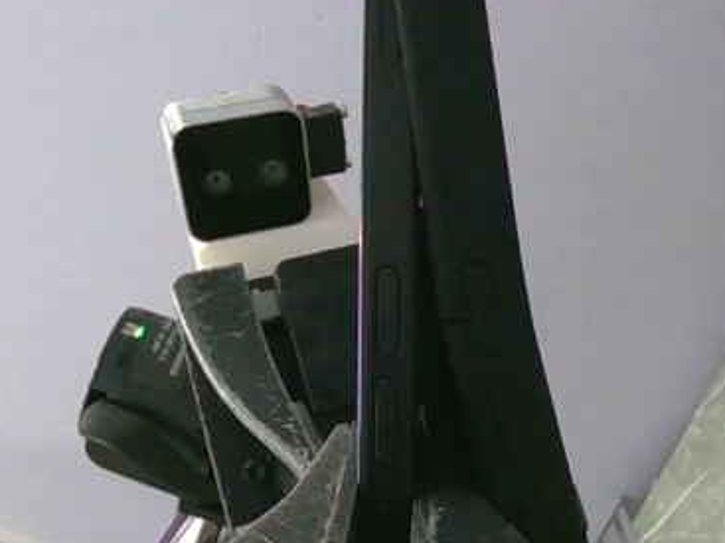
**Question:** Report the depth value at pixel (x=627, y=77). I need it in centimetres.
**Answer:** Close to 66.2 centimetres.

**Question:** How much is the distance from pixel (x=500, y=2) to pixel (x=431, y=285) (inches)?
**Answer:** Roughly 23.1 inches in a straight line.

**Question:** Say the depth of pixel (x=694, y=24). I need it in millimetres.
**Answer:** Roughly 646 millimetres.

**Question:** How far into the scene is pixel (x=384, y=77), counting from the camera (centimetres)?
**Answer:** That's 11.7 centimetres.

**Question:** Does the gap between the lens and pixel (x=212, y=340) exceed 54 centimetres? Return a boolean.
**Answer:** False

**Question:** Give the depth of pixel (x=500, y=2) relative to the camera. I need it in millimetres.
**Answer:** It's roughly 655 millimetres from the lens.

